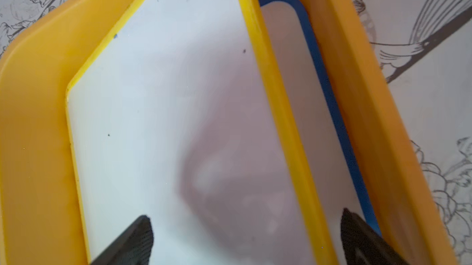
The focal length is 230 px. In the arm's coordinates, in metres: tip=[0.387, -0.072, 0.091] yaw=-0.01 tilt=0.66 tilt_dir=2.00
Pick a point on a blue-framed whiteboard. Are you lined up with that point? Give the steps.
Blue-framed whiteboard: at (292, 71)
Spot straight below the gripper: (279, 186)
Gap right in the picture ≈ 0.015 m
Gap up in the picture ≈ 0.073 m
Picture right, in the arm's axes = (cos(yaw), sin(yaw)) = (cos(-0.01), sin(-0.01)) = (1.000, -0.010)
Picture up, in the arm's axes = (-sin(yaw), cos(yaw)) = (0.010, 1.000)
Move = gap right · picture right + gap up · picture up = 0.015 · (1.000, -0.010) + 0.073 · (0.010, 1.000) = (0.016, 0.073) m
Goal = tip + move = (0.387, -0.072) + (0.016, 0.073) = (0.403, 0.001) m
Length of the move = √(0.016² + 0.073²) = 0.075 m
Lined up (within 0.02 m)? 0.075 ≥ 0.02, so no
